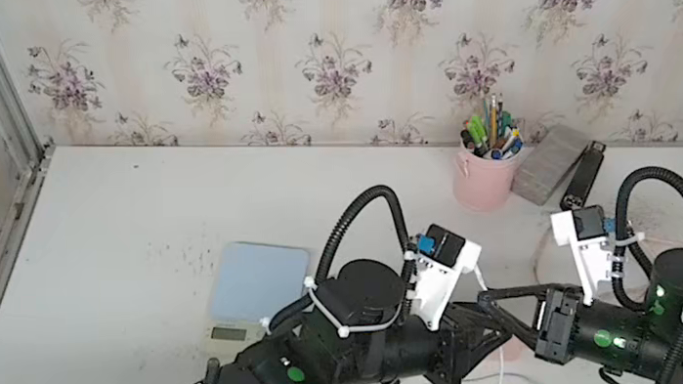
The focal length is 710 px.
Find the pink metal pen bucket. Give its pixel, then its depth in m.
(483, 185), 1.110 m
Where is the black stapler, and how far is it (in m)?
(588, 163), 1.188 m
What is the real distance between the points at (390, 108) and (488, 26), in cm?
21.2
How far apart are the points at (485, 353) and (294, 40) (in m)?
0.625
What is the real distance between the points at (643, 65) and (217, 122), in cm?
71.0
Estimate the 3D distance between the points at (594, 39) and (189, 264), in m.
0.717
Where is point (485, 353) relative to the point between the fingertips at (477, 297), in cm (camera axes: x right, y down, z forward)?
0.4, 5.2, -2.0
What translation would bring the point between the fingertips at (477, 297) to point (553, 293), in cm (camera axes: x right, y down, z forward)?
6.0, -1.0, -5.8
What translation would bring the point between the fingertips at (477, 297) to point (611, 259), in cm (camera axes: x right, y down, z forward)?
11.4, -4.1, -5.4
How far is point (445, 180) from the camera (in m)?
1.176
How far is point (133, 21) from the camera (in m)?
1.074
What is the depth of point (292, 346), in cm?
63.1
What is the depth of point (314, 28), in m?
1.097
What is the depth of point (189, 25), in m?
1.084
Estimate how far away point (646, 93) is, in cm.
119.0
